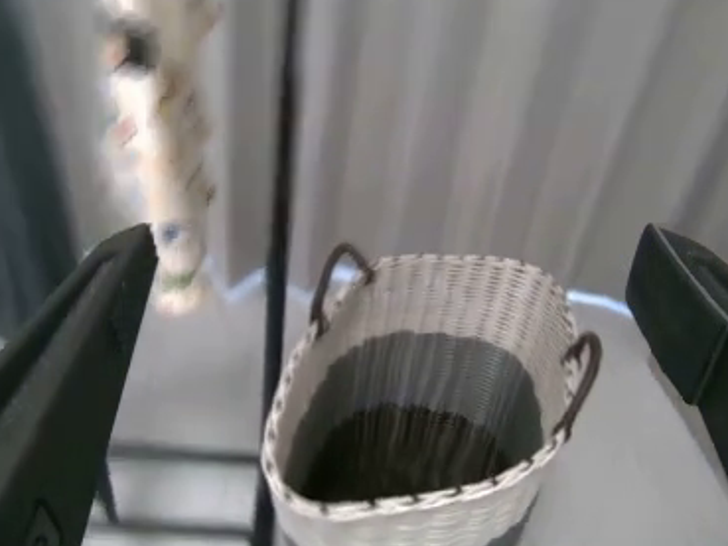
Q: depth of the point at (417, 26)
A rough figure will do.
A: approx. 1.2 m
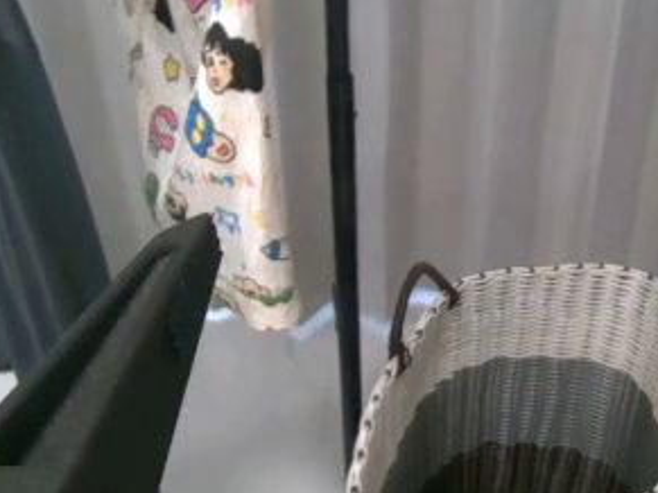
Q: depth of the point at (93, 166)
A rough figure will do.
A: approx. 1.4 m
